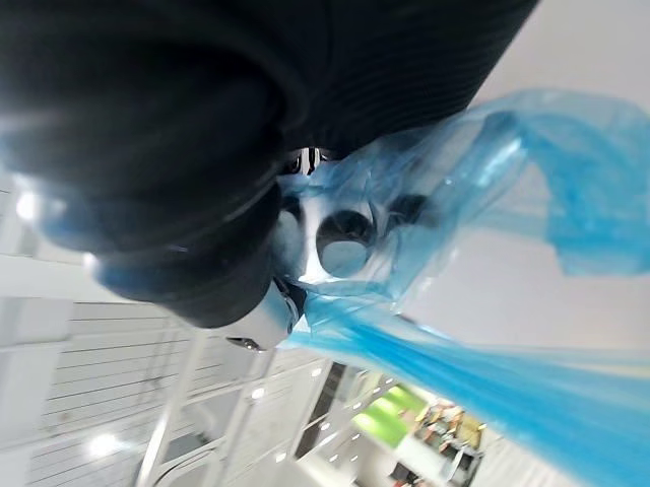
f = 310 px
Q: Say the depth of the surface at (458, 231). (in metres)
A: 0.208 metres
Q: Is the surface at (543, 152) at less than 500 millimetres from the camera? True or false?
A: True
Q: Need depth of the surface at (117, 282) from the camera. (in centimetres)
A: 5.7 centimetres
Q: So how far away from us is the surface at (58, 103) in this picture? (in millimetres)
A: 36 millimetres
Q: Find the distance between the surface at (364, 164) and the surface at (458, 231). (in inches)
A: 4.7 inches
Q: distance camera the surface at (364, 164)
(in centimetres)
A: 12.1 centimetres
